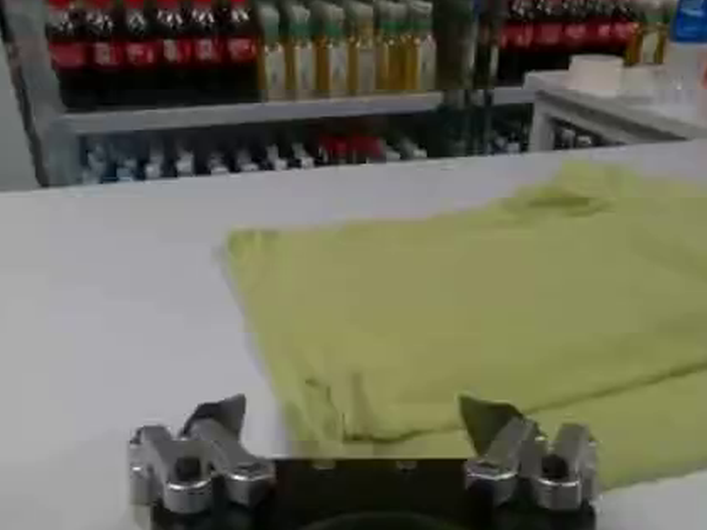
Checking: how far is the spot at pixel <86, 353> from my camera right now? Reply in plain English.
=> The distance between the lens and the spot at pixel <86, 353> is 31.5 centimetres.
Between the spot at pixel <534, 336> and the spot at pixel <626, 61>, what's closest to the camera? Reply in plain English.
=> Out of the spot at pixel <534, 336> and the spot at pixel <626, 61>, closest to the camera is the spot at pixel <534, 336>.
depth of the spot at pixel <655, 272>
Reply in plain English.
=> The camera's distance to the spot at pixel <655, 272> comes out to 40.9 centimetres.
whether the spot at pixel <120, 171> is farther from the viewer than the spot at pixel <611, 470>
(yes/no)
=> Yes.
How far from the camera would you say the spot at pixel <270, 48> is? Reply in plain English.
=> The camera's distance to the spot at pixel <270, 48> comes out to 124.0 centimetres.
